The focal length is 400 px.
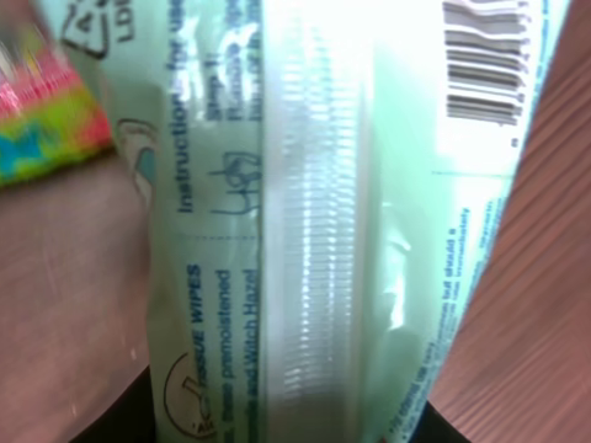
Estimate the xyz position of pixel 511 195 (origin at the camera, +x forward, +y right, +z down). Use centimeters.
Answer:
(23.0, 11.9, -1.5)

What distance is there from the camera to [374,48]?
0.053m

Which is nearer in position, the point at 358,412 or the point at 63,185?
the point at 358,412

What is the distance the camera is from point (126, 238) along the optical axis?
171 millimetres

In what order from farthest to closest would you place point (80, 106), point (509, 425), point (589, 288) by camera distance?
point (589, 288)
point (509, 425)
point (80, 106)

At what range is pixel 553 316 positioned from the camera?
234 millimetres

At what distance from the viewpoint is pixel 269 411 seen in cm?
6.0

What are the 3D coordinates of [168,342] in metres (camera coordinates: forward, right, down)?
(0.062, -0.020, 0.019)

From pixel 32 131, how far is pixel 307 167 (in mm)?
139

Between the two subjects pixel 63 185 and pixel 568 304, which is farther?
pixel 568 304

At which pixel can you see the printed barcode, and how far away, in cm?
[493, 62], 5.8 cm

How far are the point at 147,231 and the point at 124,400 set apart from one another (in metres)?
0.120

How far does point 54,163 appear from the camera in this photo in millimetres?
145

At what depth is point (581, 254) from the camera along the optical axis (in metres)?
0.242

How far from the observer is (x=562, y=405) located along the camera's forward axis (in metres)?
0.232

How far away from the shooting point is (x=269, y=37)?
0.050 meters

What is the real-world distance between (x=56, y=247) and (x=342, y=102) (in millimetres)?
156

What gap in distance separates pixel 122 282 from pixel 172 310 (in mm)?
125
